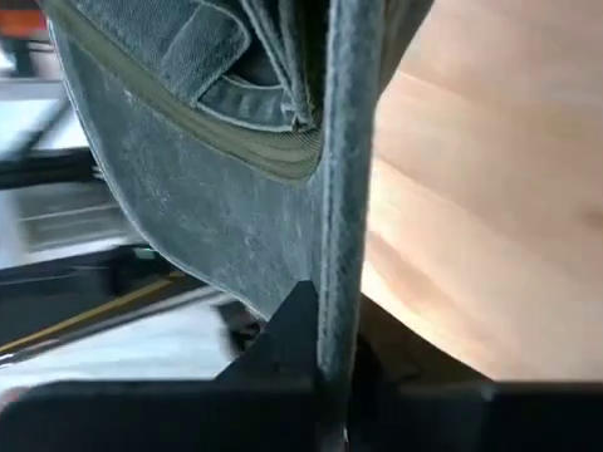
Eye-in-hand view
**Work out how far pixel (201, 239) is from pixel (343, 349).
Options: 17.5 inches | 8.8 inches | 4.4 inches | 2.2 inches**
4.4 inches

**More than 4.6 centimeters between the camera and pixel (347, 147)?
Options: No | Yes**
Yes

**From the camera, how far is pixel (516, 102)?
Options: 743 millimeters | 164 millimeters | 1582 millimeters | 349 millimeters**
164 millimeters

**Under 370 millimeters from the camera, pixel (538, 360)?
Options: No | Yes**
Yes

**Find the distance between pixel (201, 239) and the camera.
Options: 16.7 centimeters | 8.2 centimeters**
16.7 centimeters

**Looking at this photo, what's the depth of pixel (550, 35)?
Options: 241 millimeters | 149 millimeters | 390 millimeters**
149 millimeters

